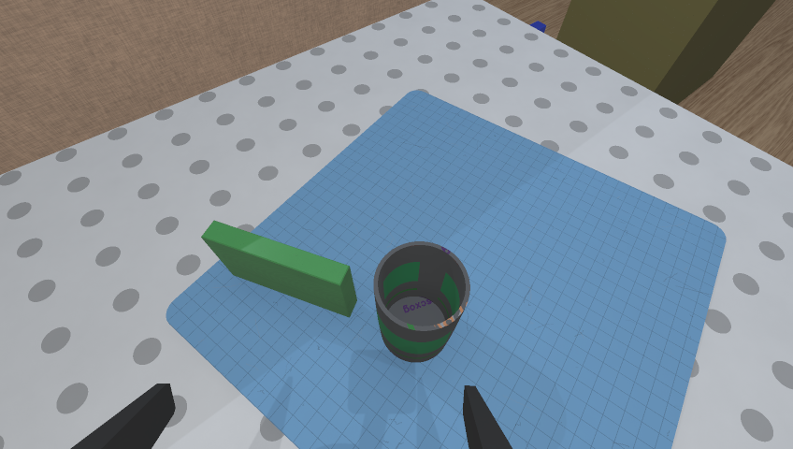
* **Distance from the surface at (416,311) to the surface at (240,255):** 154 mm
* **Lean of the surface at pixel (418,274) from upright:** 1 degree
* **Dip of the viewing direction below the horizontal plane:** 57 degrees
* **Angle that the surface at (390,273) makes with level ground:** 89 degrees
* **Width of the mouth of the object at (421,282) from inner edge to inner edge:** 58 mm
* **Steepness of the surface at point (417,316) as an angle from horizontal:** 0 degrees
